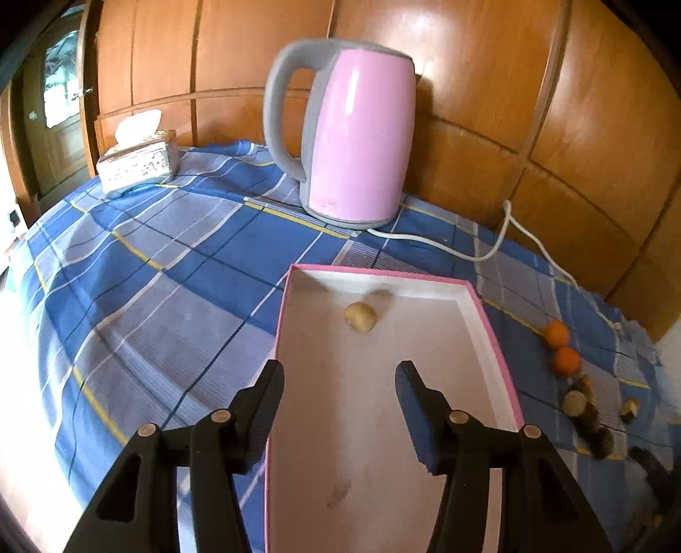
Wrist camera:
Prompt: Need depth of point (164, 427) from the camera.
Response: Maybe 14 cm.

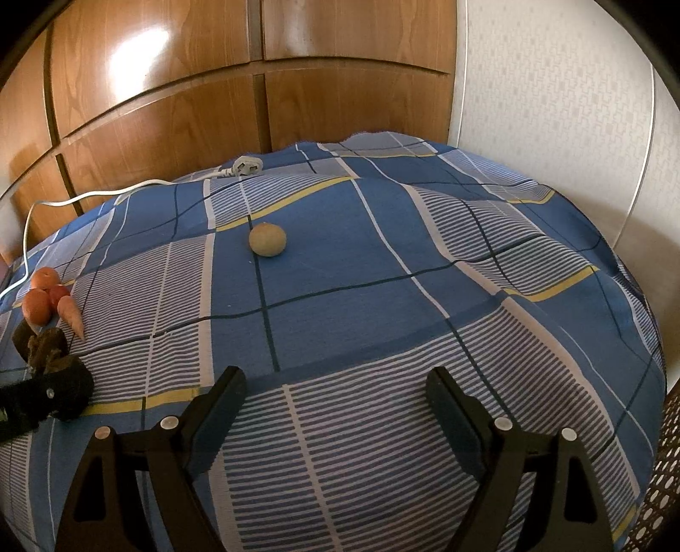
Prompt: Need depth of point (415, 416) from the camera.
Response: Maybe 10 cm.

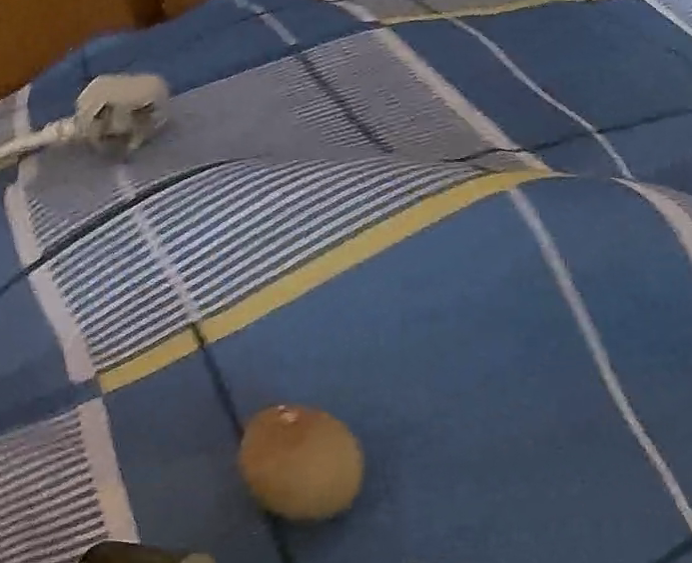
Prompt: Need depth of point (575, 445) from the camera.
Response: Maybe 14 cm.

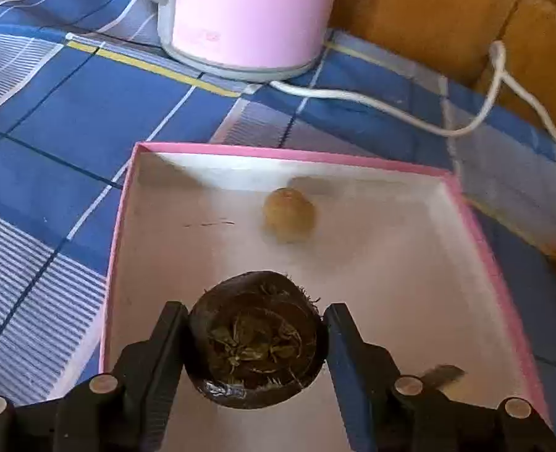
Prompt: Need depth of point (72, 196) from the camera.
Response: Maybe 19 cm.

